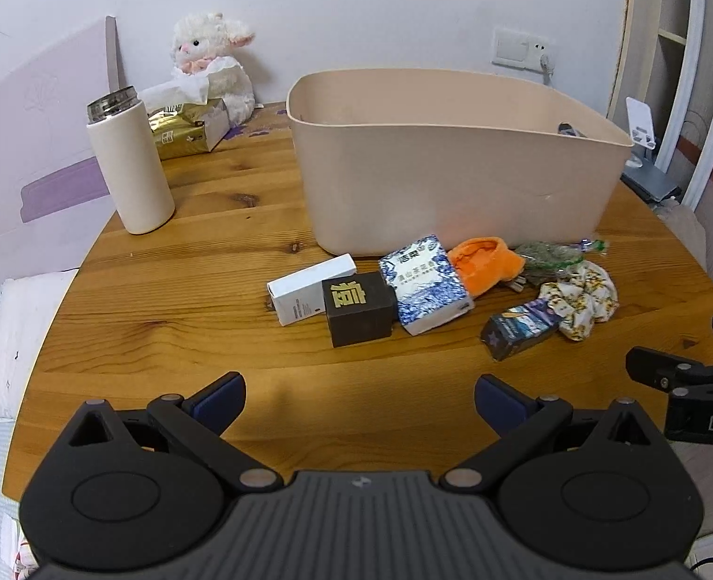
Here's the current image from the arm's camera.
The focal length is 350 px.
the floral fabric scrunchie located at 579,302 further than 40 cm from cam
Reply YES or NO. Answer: NO.
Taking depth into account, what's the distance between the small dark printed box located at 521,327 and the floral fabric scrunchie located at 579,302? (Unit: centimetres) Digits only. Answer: 6.3
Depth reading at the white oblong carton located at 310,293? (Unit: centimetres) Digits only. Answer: 22.5
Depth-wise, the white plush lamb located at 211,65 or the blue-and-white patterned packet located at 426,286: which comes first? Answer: blue-and-white patterned packet
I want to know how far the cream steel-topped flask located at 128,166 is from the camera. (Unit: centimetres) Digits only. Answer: 26.8
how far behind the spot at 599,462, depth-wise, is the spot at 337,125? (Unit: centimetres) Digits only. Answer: 13.5
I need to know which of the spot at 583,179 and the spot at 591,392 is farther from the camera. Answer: spot at 583,179
